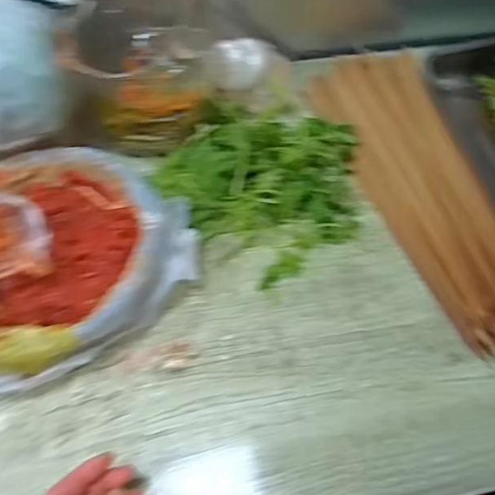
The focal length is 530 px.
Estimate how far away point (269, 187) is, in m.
0.567
